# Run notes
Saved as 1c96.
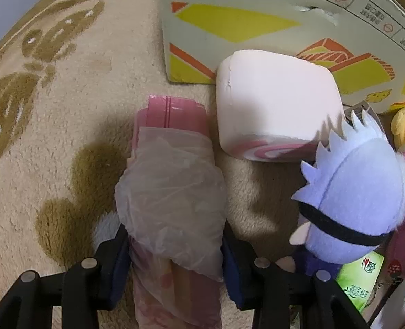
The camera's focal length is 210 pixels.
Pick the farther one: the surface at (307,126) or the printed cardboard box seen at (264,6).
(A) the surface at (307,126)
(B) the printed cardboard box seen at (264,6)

(A)

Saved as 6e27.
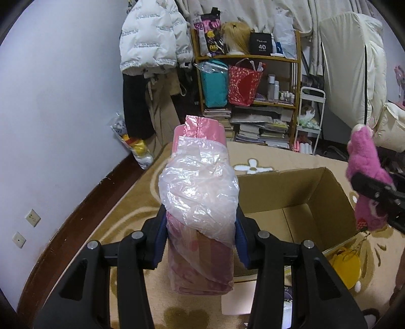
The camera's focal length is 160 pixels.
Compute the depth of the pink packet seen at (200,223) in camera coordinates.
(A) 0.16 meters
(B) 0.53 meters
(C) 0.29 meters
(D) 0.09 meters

(D)

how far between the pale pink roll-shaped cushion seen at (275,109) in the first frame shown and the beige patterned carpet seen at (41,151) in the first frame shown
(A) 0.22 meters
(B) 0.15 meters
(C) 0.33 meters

(B)

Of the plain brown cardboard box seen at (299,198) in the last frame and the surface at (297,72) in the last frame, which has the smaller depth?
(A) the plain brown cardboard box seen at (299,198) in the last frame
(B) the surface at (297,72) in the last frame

(A)

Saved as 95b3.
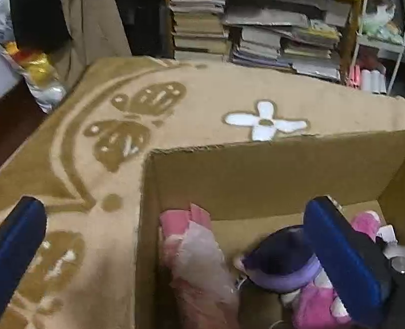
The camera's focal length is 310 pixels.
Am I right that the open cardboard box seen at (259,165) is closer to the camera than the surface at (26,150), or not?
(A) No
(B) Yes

(B)

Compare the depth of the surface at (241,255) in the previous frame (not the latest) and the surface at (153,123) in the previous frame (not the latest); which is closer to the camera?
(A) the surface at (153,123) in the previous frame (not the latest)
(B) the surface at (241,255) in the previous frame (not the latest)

(B)

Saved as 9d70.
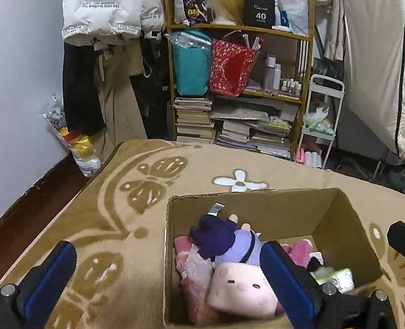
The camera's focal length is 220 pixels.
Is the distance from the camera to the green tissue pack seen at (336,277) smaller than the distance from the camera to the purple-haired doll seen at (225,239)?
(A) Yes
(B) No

(A)

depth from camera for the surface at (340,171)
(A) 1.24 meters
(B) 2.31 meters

(A)

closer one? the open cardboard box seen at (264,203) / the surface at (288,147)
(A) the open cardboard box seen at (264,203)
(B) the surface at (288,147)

(A)

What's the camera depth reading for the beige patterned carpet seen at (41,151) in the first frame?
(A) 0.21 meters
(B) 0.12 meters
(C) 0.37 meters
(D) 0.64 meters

(B)

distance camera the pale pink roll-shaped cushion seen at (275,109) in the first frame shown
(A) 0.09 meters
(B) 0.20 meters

(A)

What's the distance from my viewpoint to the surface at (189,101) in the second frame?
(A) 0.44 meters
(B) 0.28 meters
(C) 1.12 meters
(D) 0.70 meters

(C)

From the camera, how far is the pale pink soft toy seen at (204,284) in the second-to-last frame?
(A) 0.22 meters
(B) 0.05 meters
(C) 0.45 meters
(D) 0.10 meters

(A)

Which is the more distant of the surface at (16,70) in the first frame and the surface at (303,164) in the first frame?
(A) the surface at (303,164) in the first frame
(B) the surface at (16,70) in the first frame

(B)

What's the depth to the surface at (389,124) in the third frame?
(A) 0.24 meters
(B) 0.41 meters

(B)

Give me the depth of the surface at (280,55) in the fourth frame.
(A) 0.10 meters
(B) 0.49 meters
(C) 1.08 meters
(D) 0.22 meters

(C)

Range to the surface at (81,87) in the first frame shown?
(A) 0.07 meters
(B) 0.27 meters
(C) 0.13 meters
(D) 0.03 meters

(C)

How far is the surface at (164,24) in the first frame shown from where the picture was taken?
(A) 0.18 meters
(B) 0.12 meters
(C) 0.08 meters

(C)

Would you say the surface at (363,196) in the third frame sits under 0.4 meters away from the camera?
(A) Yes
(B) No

(A)

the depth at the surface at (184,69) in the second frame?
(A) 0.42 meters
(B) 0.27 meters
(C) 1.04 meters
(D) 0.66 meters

(C)

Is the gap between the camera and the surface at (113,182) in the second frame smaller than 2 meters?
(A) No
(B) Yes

(B)

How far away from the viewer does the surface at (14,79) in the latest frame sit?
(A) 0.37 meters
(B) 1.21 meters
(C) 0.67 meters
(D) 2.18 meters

(C)

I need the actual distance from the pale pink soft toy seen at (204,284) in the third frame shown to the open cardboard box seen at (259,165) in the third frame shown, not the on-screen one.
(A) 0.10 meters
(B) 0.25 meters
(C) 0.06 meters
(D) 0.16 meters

(A)

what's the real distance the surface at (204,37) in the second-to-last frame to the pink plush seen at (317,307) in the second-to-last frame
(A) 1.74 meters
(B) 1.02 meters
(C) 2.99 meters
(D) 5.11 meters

(B)

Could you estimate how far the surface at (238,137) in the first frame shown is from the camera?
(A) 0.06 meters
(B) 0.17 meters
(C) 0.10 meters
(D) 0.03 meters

(C)

